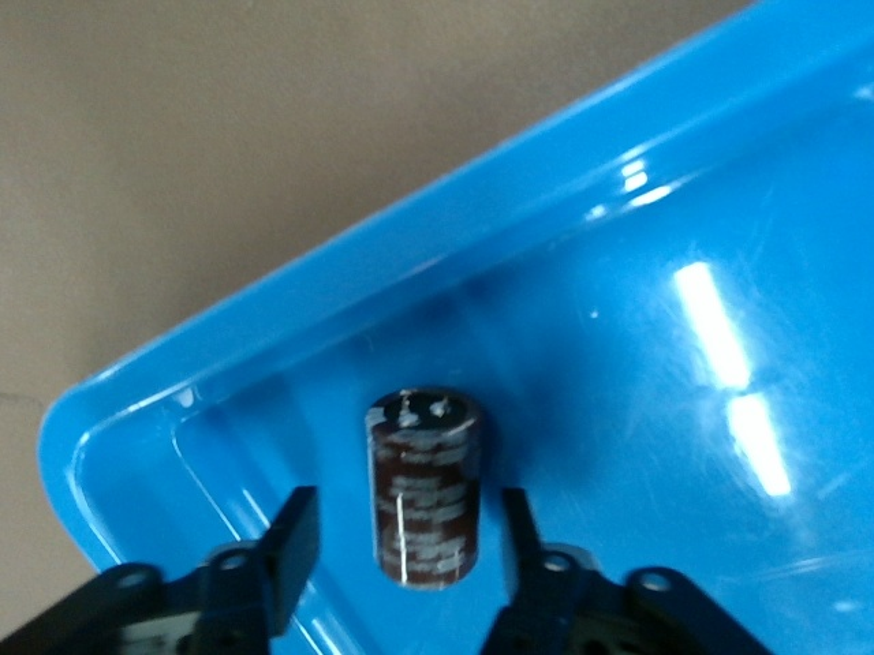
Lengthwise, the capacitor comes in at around 2.1 inches.
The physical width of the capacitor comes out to 1.1 inches.
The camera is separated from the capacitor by 5.1 inches.
